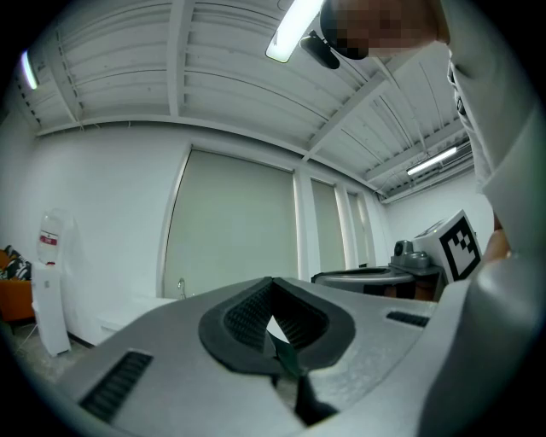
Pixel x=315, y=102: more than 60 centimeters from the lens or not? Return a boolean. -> True
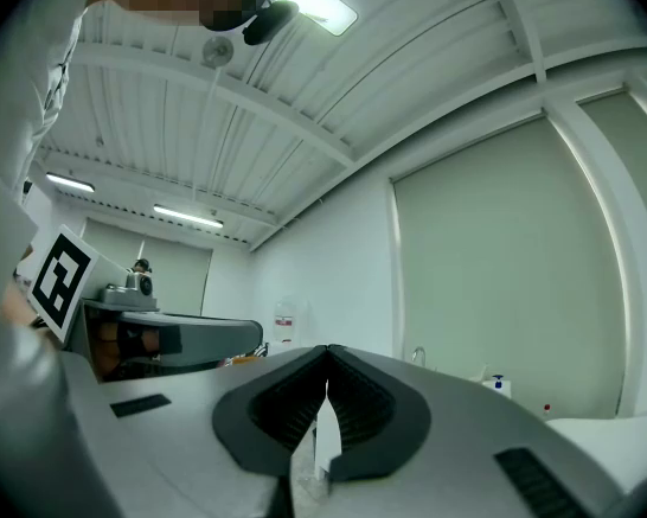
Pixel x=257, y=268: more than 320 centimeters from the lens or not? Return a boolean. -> True
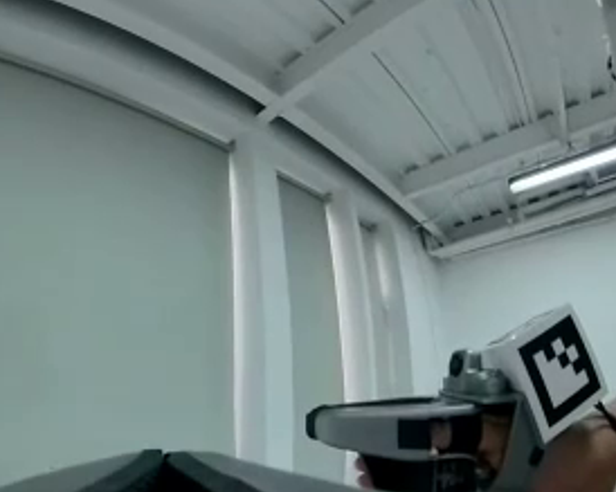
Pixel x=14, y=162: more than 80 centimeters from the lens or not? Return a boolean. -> True
